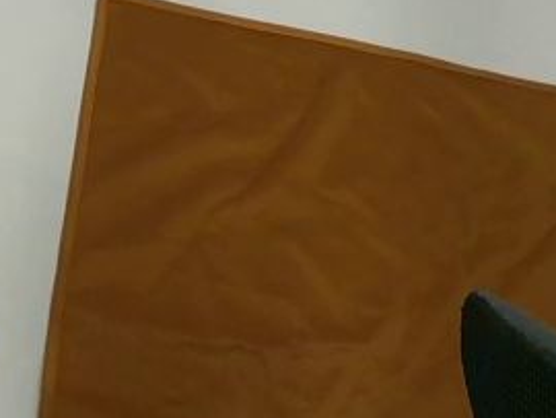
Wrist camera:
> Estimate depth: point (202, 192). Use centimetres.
approx. 54.0 cm
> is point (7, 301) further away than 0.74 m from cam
no
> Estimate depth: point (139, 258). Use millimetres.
approx. 511 mm
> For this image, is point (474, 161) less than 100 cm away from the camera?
yes
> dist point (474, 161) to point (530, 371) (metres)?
approx. 0.529 m
